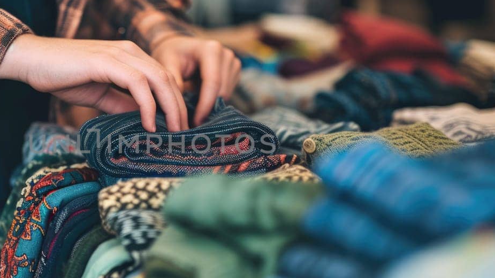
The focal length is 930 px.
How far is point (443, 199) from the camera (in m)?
0.570
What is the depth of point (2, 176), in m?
1.090
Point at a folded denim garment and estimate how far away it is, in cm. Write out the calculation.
Position in the image: (180, 148)
Endpoints: (83, 146), (288, 156)
Size in the image = √((288 − 83)² + (156 − 146)²) = 205 px
Real size ≈ 19.1 cm
Distance from the camera = focal length × real size / size in the image = 930 × 19.1 / 205 = 86.6 cm
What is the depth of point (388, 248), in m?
0.579
